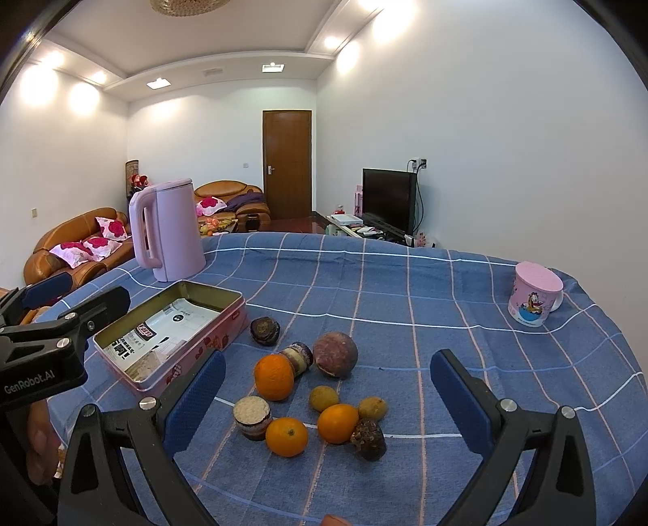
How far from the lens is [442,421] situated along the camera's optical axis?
196 mm

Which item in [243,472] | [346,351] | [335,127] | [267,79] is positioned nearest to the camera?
[243,472]

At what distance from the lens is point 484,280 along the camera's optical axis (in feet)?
1.380

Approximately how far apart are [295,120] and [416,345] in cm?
459.0

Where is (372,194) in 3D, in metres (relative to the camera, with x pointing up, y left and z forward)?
(0.721, -0.393, 2.038)

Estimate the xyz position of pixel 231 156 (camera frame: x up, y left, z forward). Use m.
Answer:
(2.103, 1.640, 3.692)

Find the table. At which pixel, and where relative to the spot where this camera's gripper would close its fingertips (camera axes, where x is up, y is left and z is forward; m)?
(446, 283), offset (0.026, -0.226, 0.308)

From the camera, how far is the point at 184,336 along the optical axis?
1.023 ft

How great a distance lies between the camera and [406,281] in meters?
0.454

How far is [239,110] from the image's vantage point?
11.175 feet

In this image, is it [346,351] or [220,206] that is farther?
[220,206]

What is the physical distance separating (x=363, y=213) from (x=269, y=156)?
2611 mm

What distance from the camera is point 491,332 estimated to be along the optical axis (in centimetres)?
31.7

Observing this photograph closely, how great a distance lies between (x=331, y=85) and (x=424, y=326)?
3.934 meters

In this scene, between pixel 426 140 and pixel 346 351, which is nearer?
pixel 346 351

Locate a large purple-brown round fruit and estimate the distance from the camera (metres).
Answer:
[335, 354], 0.246 metres

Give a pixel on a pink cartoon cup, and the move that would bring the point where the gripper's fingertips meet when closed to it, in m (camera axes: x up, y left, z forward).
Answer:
(535, 297), offset (0.005, -0.340, 0.171)

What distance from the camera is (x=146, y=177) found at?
3.166 metres

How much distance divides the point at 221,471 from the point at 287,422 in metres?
0.079

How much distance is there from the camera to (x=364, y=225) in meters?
2.189
